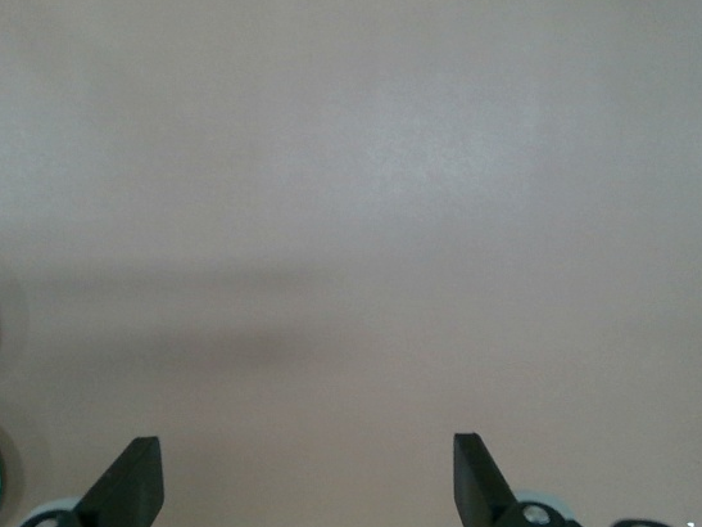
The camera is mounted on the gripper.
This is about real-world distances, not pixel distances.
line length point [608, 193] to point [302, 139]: 378 mm
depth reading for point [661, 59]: 588 mm
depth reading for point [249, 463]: 643 mm
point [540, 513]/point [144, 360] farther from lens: point [144, 360]
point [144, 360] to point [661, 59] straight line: 729 mm
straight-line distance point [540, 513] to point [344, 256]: 513 mm
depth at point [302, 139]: 593 mm
